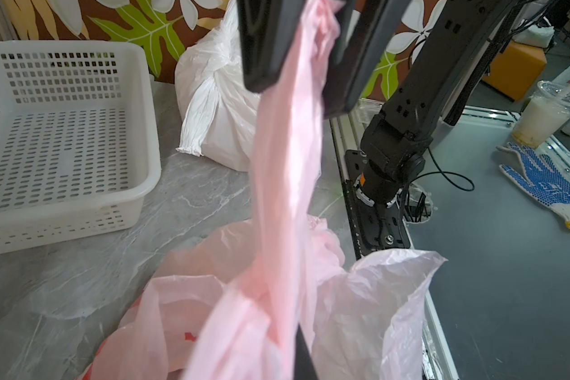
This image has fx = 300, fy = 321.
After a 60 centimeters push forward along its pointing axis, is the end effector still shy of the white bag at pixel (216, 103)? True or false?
False
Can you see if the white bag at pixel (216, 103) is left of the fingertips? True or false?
True
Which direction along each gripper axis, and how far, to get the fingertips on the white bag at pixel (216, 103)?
Left: 8.7 centimeters, then down: 4.8 centimeters, then forward: 36.6 centimeters
